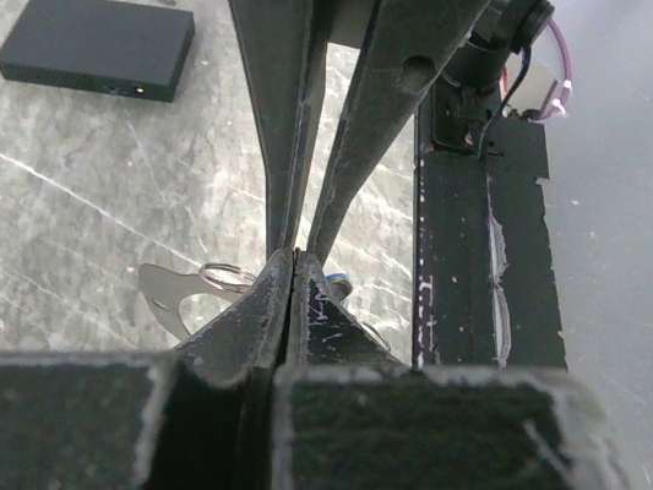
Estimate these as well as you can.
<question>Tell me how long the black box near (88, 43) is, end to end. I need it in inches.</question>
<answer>6.4</answer>
